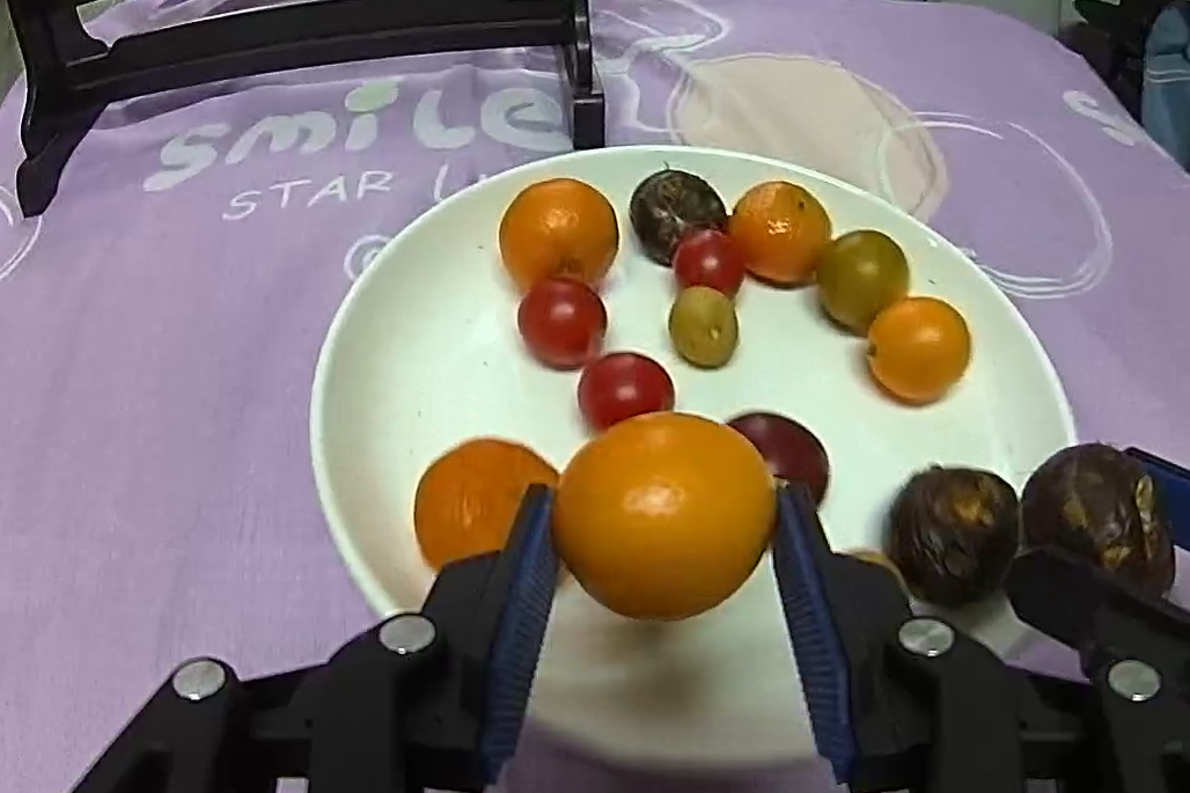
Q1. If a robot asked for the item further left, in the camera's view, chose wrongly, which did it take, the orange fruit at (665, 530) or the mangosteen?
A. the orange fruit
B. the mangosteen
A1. B

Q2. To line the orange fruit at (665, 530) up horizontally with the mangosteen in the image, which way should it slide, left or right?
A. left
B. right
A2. B

